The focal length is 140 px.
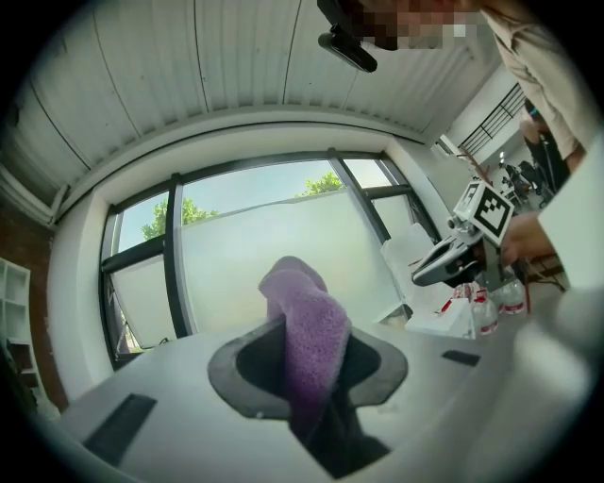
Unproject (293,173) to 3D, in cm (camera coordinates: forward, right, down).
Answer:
(138.2, -11.0, -70.6)

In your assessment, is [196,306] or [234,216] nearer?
[196,306]

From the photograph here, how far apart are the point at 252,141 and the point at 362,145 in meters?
1.418

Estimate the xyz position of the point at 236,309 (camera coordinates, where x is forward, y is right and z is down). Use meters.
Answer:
(0.870, -0.462, 0.473)

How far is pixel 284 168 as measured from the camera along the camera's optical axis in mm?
1383

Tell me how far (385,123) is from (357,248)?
189.5 centimetres

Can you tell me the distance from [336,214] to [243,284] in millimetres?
984

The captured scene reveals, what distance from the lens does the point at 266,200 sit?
3.969 ft

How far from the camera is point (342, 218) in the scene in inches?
50.76

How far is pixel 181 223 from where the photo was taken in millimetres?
976

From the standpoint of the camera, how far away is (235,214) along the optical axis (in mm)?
1101

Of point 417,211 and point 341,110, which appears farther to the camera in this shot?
point 417,211

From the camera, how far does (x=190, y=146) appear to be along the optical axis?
87.3 cm

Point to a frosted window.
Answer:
[236,255]

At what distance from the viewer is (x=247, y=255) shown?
3.319ft

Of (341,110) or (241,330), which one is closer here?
(241,330)

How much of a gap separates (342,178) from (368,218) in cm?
53.5

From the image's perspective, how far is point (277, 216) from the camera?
1166 millimetres
